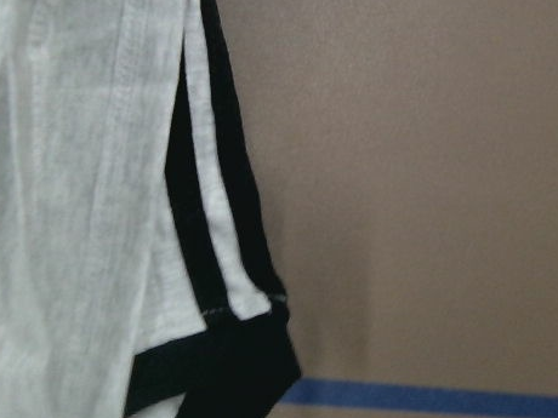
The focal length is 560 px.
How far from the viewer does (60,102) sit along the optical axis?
0.192 m

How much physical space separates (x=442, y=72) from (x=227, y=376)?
5.78 inches

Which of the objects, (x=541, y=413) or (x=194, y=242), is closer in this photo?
(x=194, y=242)

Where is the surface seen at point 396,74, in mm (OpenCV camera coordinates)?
(47, -54, 224)

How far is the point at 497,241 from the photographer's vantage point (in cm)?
22.6

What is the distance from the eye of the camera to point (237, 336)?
0.192m

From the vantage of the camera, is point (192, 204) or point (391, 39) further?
point (391, 39)

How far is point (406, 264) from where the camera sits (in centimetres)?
21.6

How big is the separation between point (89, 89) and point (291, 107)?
0.072 metres

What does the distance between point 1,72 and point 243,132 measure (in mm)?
82

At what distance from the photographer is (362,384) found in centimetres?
20.7

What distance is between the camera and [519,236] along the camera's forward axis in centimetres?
22.9

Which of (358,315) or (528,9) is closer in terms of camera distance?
(358,315)

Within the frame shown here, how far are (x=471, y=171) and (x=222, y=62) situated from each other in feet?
0.356

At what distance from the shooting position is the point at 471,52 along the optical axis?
234 millimetres

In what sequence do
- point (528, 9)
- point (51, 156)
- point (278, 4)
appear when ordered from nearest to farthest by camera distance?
point (51, 156), point (278, 4), point (528, 9)

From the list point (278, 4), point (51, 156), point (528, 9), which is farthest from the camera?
point (528, 9)

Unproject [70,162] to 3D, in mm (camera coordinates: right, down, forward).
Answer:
(-70, -16, 191)

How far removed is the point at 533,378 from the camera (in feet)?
0.731

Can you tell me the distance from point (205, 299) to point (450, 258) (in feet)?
0.320

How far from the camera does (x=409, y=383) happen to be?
0.210 meters

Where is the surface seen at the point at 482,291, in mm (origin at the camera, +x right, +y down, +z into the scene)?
(81, 33, 222)

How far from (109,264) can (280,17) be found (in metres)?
0.111
